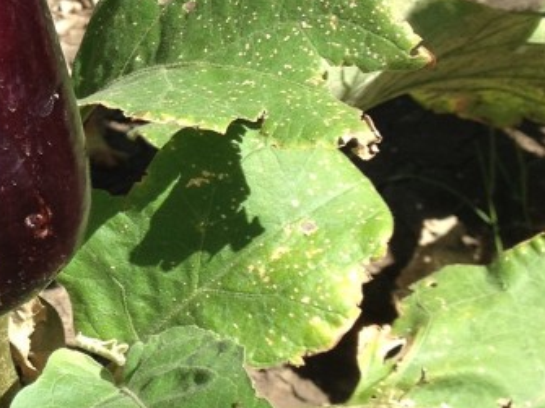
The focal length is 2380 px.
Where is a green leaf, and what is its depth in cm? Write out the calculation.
Position in the image: (239, 28)
Endpoints: (90, 21), (414, 34)
Size in pixels = sqrt((414 - 90)^2 + (34 - 21)^2) = 324 px
Physical size: about 8.8 cm
Distance = focal length * physical size / size in pixels = 2380 * 8.8 / 324 = 64.6 cm
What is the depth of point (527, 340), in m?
0.787
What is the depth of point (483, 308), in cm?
80.2
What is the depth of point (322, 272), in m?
0.745
